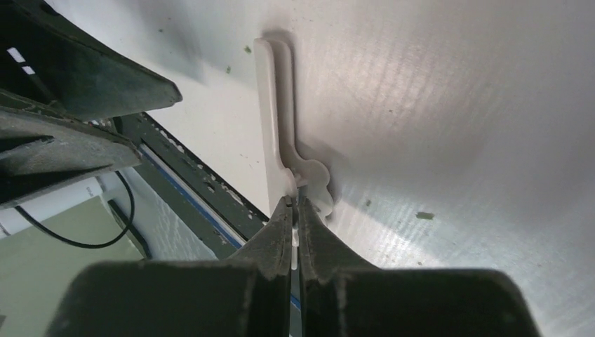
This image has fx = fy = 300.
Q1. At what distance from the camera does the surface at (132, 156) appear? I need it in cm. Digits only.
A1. 14.5

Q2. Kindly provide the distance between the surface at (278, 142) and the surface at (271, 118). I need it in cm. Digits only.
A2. 1.3

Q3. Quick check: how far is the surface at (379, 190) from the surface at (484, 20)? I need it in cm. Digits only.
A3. 7.4

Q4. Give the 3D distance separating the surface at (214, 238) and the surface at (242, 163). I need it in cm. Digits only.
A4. 13.0

